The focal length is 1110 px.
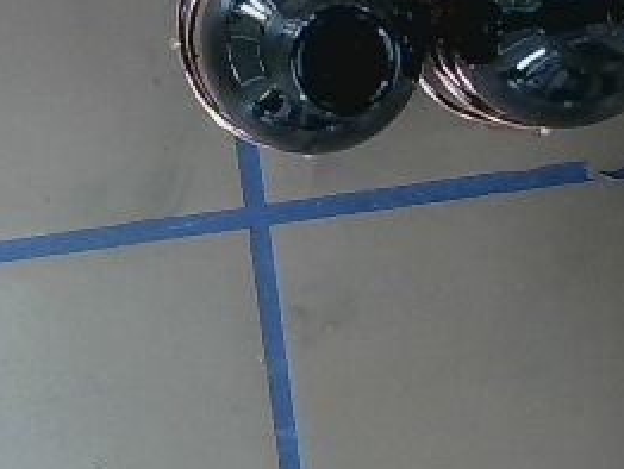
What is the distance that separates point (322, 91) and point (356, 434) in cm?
29.7

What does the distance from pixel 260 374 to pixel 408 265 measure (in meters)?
0.086

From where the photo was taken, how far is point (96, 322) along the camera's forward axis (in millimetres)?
514

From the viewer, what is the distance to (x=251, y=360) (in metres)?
0.518

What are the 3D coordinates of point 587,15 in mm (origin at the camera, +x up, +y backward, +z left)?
(59, -303, -74)

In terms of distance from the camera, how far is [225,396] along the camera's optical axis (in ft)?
1.704

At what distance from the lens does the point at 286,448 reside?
1.716ft

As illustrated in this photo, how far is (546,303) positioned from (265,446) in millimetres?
148

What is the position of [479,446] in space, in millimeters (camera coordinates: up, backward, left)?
(-100, -526, -79)

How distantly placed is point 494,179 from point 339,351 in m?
0.107

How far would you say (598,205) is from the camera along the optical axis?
20.40 inches

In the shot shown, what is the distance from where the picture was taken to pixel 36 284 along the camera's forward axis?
1.677 ft

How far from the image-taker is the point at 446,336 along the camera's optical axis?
1.709 feet

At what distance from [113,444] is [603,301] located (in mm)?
240

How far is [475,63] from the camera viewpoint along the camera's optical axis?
0.355 m

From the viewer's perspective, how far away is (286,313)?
20.35 inches

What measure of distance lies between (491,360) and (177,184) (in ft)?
0.552

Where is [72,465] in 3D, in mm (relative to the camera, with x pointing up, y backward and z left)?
(-110, -520, 113)
